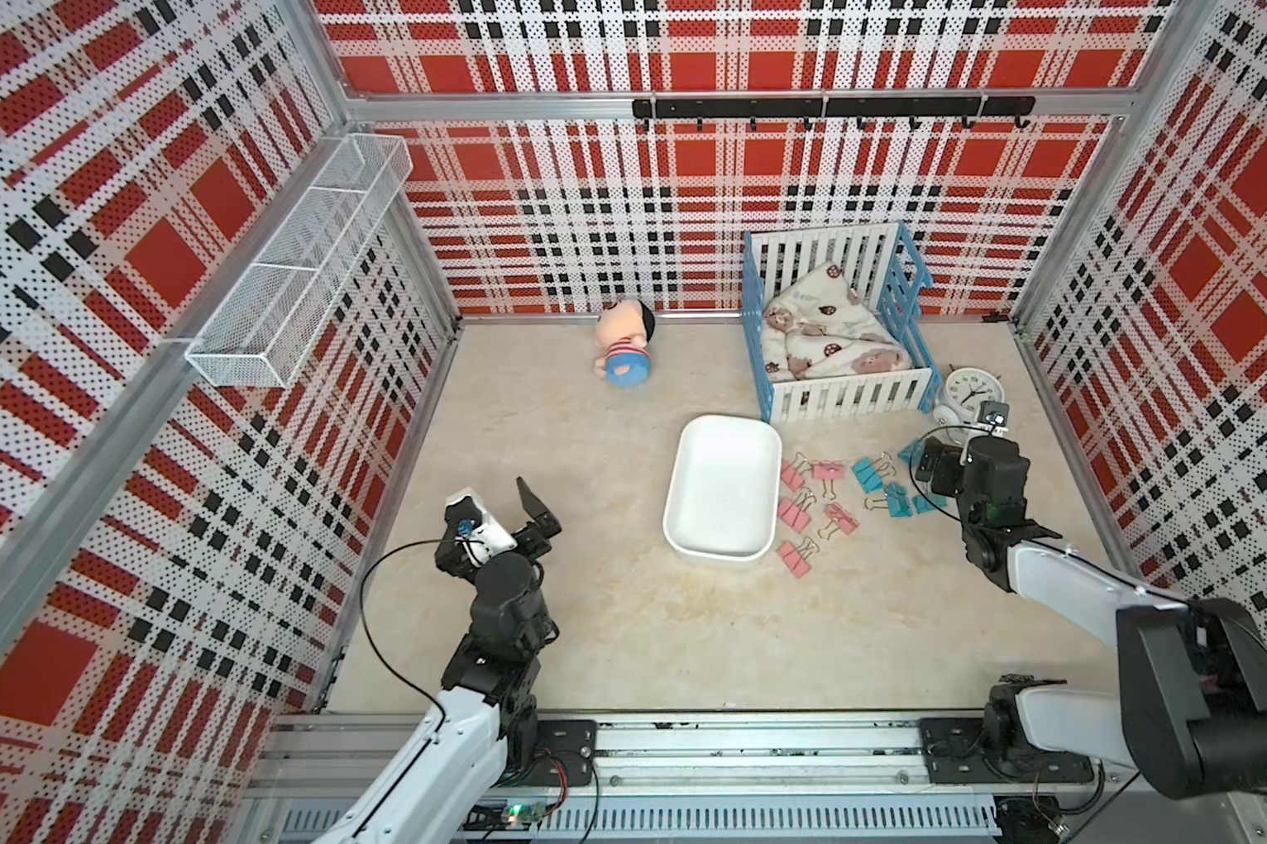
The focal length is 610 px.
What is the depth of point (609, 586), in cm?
90.2
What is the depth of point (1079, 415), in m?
1.10
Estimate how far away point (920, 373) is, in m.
1.02
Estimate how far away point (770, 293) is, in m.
1.18
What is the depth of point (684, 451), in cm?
96.8
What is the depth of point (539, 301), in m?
1.27
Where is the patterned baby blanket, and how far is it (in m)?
(817, 328), 1.192 m
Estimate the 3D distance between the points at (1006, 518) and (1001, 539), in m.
0.06
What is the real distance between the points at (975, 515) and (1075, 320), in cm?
59.3
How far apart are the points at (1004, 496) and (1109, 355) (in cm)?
50.1
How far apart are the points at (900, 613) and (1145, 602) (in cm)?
42.1
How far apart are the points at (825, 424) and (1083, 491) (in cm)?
43.2
